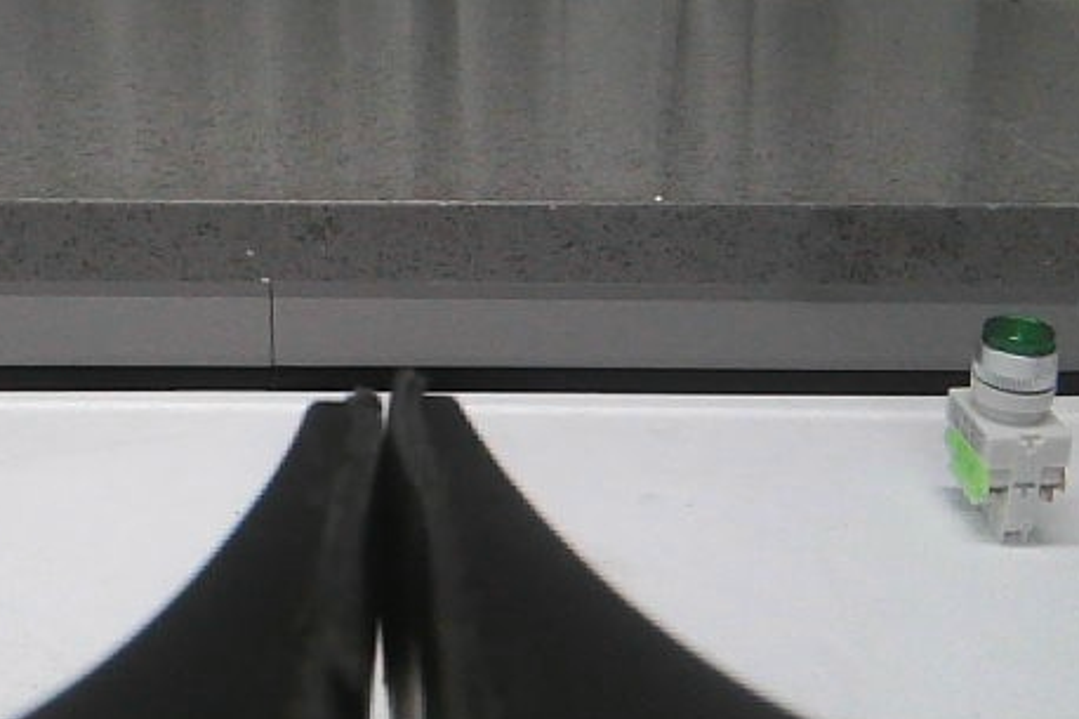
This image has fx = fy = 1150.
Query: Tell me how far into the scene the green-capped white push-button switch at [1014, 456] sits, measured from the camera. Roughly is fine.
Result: 42 centimeters
